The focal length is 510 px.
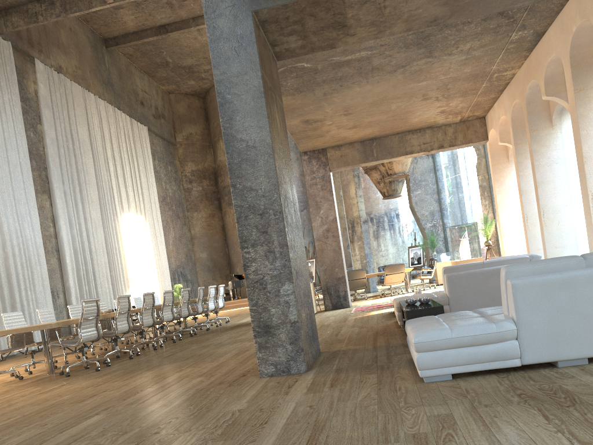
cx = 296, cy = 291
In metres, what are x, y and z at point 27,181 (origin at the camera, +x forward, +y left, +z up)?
(14.21, 7.51, 3.06)

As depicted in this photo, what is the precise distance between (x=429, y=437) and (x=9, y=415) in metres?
4.01

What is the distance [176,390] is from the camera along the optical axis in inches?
185

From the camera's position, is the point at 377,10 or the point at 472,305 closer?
the point at 377,10

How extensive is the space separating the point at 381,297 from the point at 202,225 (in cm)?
1524

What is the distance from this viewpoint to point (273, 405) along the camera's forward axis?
3.54m

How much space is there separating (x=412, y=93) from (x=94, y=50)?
15.3m

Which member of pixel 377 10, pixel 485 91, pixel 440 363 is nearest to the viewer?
pixel 440 363

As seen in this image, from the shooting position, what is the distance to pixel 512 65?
8.51m

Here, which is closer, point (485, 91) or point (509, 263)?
point (509, 263)

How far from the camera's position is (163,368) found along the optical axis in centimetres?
637

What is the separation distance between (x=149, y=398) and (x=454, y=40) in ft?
20.8

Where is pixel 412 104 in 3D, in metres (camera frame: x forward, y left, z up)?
(9.81, -2.23, 3.60)

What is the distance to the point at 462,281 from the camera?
21.6ft

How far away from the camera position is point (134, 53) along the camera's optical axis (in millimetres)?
21907

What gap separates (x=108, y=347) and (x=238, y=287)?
14.8m

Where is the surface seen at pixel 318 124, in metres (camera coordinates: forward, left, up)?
(10.15, -0.43, 3.33)

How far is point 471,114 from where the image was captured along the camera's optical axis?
11.1 m

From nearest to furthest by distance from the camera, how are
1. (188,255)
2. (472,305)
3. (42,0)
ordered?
(472,305)
(42,0)
(188,255)

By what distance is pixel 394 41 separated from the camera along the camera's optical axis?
6.93 metres

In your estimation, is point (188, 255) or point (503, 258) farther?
point (188, 255)

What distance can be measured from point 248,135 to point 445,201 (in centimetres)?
2268

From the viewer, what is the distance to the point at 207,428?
10.5 ft
